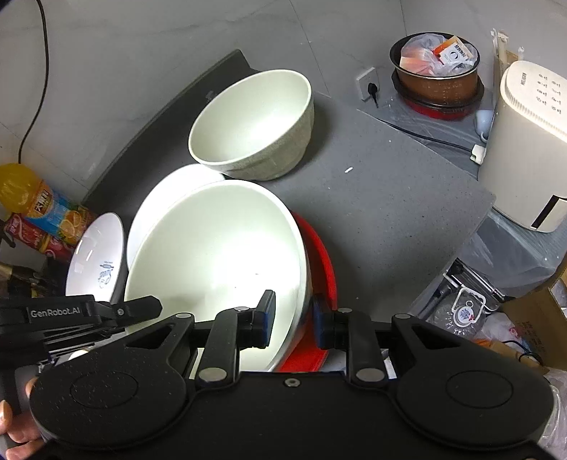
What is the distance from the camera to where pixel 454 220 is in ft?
0.66

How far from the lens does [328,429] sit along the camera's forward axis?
4.0 centimetres

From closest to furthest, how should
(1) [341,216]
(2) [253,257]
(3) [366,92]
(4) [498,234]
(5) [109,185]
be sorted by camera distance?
(2) [253,257]
(1) [341,216]
(4) [498,234]
(5) [109,185]
(3) [366,92]

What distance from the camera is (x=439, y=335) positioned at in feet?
0.22

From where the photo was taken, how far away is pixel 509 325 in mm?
547

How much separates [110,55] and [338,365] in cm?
53.6

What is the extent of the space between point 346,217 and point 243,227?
105mm

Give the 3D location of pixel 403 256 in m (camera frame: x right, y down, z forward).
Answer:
(0.101, 0.022, 0.208)

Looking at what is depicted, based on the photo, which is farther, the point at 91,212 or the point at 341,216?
the point at 91,212

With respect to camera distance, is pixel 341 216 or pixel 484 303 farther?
pixel 484 303

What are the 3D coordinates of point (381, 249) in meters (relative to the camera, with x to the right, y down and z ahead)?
(0.085, 0.016, 0.218)

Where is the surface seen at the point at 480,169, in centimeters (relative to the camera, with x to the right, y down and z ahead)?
(37.2, -11.8, 39.5)

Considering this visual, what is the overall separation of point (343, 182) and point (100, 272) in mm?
405

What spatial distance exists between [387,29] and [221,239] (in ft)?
2.58

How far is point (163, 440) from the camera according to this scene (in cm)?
3.4

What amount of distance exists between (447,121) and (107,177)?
0.75 metres

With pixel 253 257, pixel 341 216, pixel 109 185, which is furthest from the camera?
pixel 109 185

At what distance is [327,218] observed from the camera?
25.2 cm

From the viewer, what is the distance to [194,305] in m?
0.19

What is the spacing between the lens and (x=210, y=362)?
0.199ft

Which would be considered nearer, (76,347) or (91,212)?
(76,347)

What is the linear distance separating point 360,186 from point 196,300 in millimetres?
183

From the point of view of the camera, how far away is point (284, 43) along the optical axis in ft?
1.56
